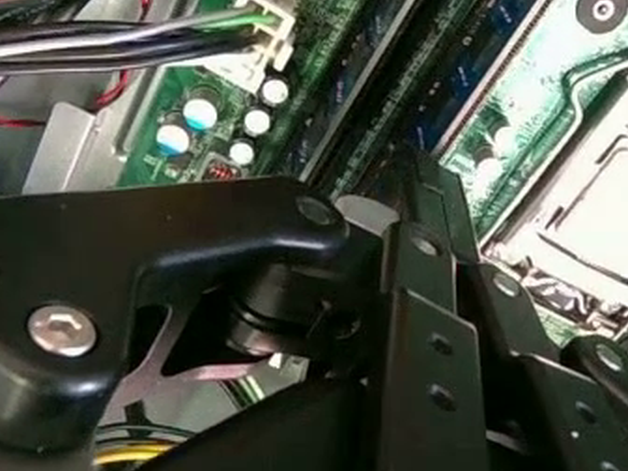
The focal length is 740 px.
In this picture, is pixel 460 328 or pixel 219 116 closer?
pixel 460 328

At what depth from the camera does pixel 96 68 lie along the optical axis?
12.8cm

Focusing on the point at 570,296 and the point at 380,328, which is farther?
the point at 570,296

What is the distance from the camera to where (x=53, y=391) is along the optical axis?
0.070m

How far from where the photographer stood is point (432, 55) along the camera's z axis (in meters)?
0.168

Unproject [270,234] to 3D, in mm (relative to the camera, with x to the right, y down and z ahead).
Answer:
(-6, 0, 109)

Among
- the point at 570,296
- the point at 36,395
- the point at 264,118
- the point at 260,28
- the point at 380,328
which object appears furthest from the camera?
the point at 570,296

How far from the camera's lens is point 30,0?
0.393ft

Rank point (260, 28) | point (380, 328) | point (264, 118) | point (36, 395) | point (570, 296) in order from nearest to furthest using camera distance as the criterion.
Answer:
point (36, 395), point (380, 328), point (260, 28), point (264, 118), point (570, 296)

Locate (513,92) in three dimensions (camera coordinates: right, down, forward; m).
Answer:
(0.048, -0.034, 0.175)

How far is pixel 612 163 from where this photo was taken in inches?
7.03

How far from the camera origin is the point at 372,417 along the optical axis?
0.262ft

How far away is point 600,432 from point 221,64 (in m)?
0.100

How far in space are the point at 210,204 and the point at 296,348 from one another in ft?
0.086

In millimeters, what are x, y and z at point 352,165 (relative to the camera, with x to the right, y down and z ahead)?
(10, -17, 184)

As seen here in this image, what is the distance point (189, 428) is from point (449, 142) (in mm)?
139

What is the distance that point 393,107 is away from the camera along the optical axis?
17.5cm

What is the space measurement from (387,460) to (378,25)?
0.350 feet

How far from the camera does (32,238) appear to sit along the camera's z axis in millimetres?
85

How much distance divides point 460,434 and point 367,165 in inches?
4.36

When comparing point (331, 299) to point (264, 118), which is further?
point (264, 118)

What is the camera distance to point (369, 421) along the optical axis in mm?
81

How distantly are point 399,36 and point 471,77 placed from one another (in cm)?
1.9
